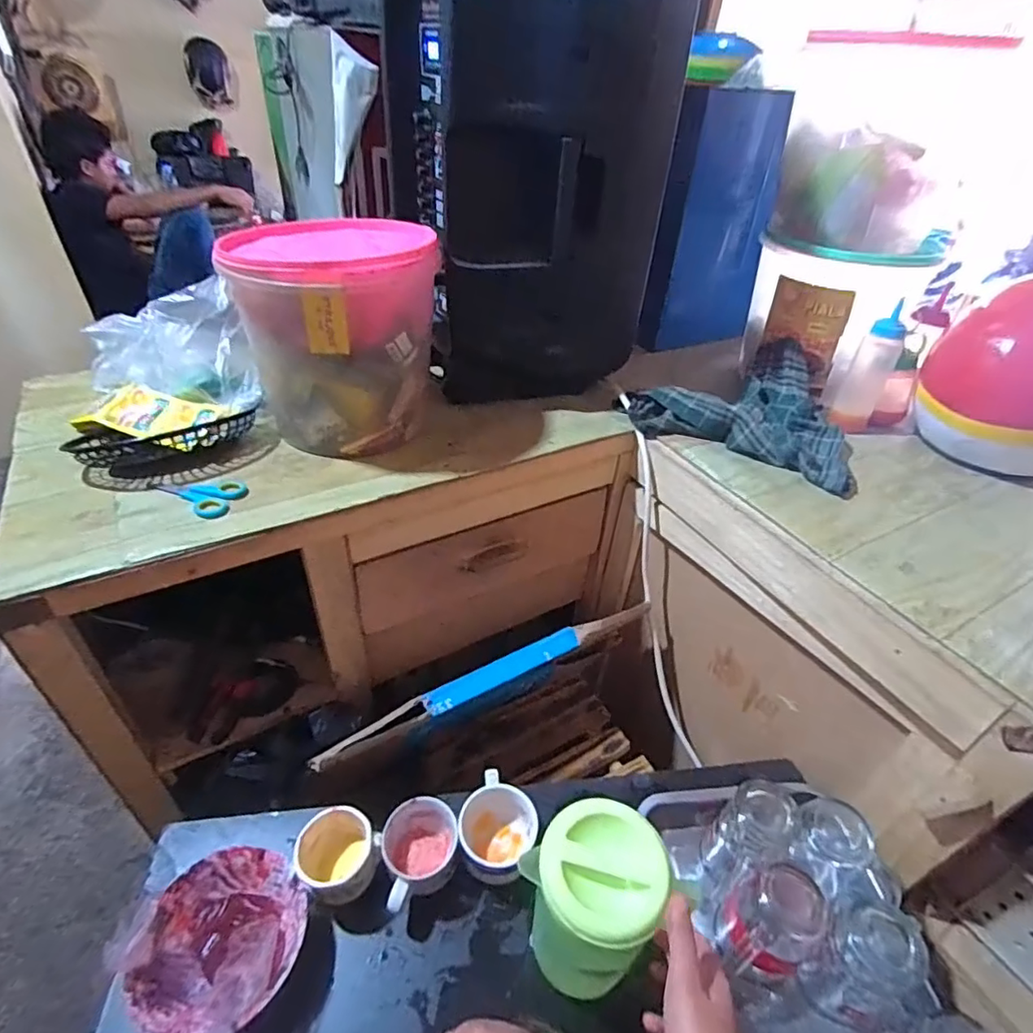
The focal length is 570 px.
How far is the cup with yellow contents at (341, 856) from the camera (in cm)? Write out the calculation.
Opposite edges: (335, 805), (335, 906)
Physical span ≈ 10.9 cm
Apparent span = 906 - 805 = 101 px
Depth = focal length · physical span / apparent span = 570 · 10.9 / 101 = 61.5 cm
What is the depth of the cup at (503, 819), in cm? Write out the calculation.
Opposite edges: (493, 768), (493, 885)
Physical span ≈ 13.4 cm
Apparent span = 885 - 768 = 117 px
Depth = focal length · physical span / apparent span = 570 · 13.4 / 117 = 65.3 cm
